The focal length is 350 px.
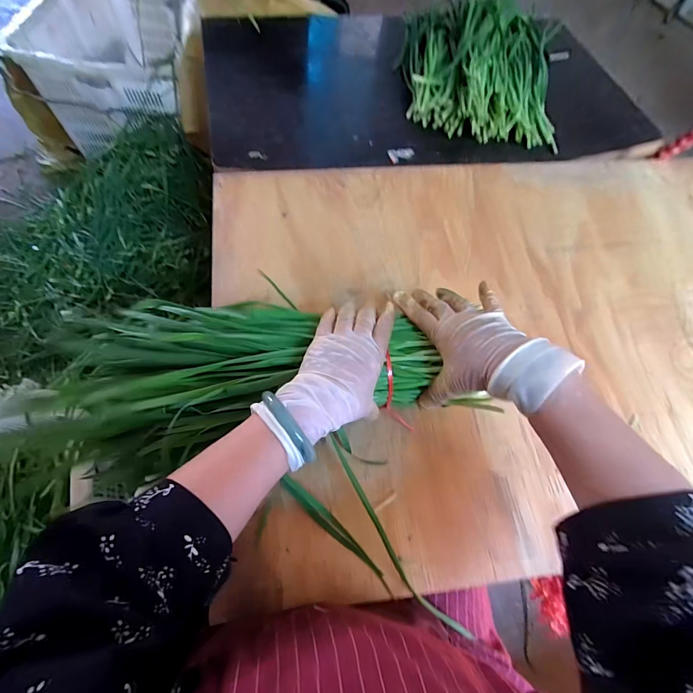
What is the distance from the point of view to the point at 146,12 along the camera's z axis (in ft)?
4.57

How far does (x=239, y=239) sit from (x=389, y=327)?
11.12 inches

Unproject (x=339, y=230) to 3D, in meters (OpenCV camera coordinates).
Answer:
(-0.012, -0.174, 0.542)

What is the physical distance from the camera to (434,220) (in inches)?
22.72

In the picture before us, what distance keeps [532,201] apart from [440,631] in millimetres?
621

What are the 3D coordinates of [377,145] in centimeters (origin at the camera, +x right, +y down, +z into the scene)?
(5.3, -36.5, 67.0)

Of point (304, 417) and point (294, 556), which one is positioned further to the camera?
point (294, 556)

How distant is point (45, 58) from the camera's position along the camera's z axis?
0.92 metres

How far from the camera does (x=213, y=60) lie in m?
0.71

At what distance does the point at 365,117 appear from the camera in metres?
0.71

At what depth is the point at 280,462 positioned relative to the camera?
0.26 meters

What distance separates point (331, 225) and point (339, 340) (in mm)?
273

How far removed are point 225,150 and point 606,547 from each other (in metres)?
0.72

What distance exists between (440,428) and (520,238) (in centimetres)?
34.0

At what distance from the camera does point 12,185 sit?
117.9 cm

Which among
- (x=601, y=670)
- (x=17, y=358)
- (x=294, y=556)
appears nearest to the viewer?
(x=601, y=670)

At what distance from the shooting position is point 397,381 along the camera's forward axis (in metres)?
0.37

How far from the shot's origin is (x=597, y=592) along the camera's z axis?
236mm

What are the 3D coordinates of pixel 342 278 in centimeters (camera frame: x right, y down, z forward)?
(-0.7, -9.6, 51.0)

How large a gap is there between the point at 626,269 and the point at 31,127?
1.73m

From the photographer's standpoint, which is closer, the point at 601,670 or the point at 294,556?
the point at 601,670

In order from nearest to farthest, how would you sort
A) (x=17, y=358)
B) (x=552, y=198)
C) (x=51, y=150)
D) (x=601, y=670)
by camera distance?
1. (x=601, y=670)
2. (x=552, y=198)
3. (x=17, y=358)
4. (x=51, y=150)

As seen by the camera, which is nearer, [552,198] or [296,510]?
[296,510]
